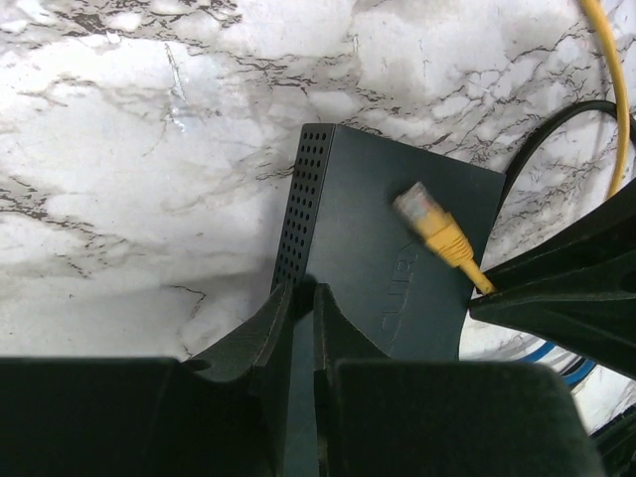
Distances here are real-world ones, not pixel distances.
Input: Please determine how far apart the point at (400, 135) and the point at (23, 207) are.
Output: Estimated: 149 millimeters.
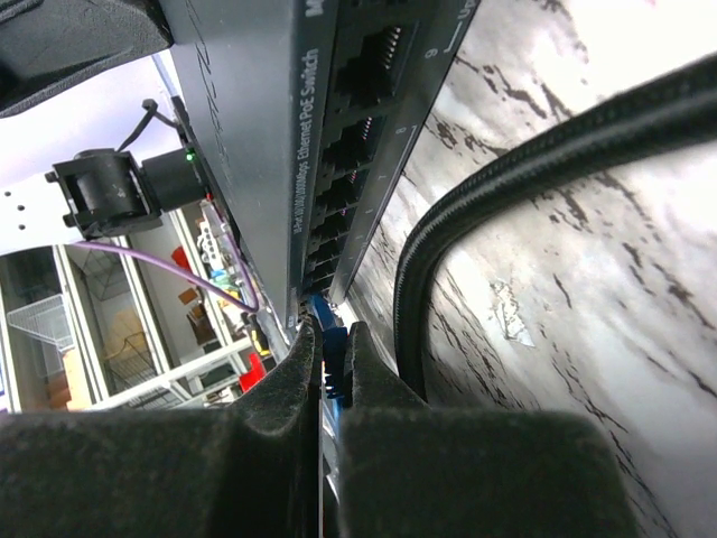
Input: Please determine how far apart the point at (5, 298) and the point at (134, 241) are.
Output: Estimated: 759 millimeters.
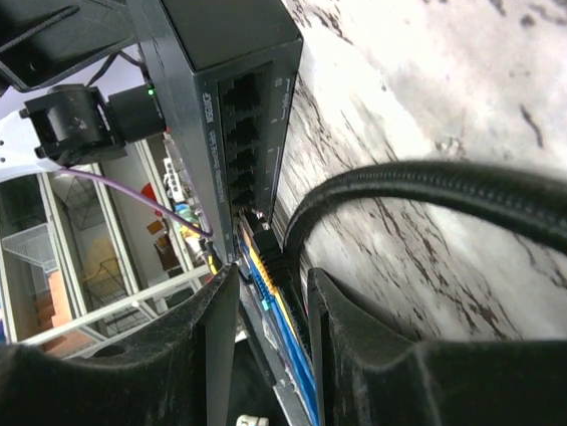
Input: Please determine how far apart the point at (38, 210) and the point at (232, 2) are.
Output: Estimated: 2916 millimeters.
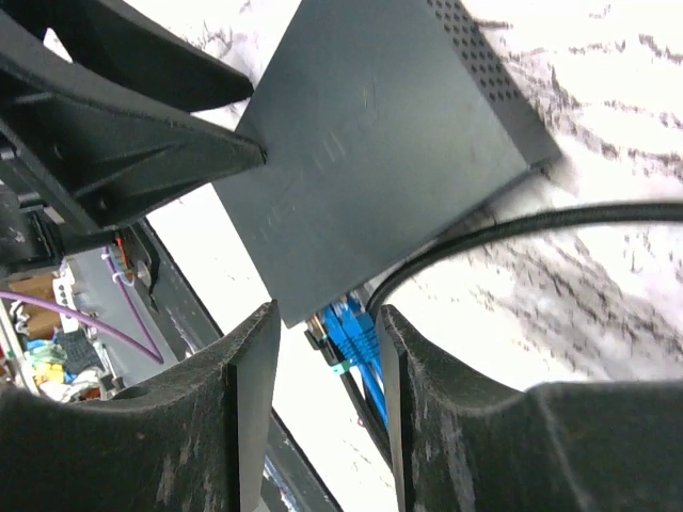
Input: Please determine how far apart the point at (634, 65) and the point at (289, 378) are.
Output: Estimated: 264 millimeters.
